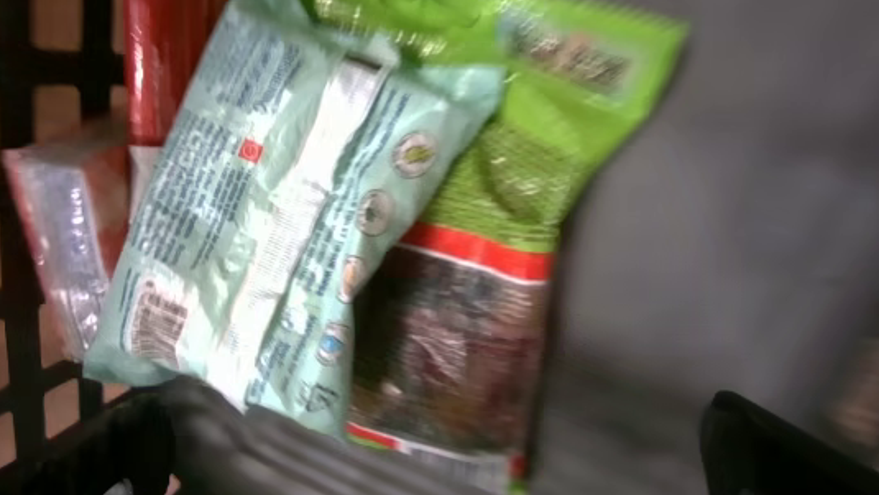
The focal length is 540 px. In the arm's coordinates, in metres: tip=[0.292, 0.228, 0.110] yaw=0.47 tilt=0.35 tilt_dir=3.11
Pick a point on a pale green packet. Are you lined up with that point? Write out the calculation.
Pale green packet: at (275, 214)
Going straight down, the gripper lands at: (510, 283)
Offset right in the image ~ -0.060 m
Offset up in the image ~ 0.023 m
Image right, in the arm's axes = (cos(yaw), sin(yaw)) = (cos(0.47), sin(0.47)) = (0.892, 0.453)
Image up, in the arm's axes = (-sin(yaw), cos(yaw)) = (-0.453, 0.892)
Move = offset right * image right + offset up * image up = -0.060 * (0.892, 0.453) + 0.023 * (-0.453, 0.892) = (-0.064, -0.007) m
Goal = tip + move = (0.292, 0.228) + (-0.064, -0.007) = (0.228, 0.221) m
Length of the move = sqrt((-0.064)**2 + (-0.007)**2) = 0.064 m
Lined up (within 0.02 m)? 0.064 >= 0.02, so no
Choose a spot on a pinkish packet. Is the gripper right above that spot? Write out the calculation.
Pinkish packet: at (61, 232)
Going straight down, the gripper lands at: (510, 283)
Offset right in the image ~ -0.121 m
Offset up in the image ~ 0.016 m
Image right, in the arm's axes = (cos(yaw), sin(yaw)) = (cos(0.47), sin(0.47)) = (0.892, 0.453)
Image up, in the arm's axes = (-sin(yaw), cos(yaw)) = (-0.453, 0.892)
Move = offset right * image right + offset up * image up = -0.121 * (0.892, 0.453) + 0.016 * (-0.453, 0.892) = (-0.115, -0.041) m
Goal = tip + move = (0.292, 0.228) + (-0.115, -0.041) = (0.177, 0.187) m
Length of the move = sqrt((-0.115)**2 + (-0.041)**2) = 0.122 m
Lined up (within 0.02 m)? 0.122 >= 0.02, so no
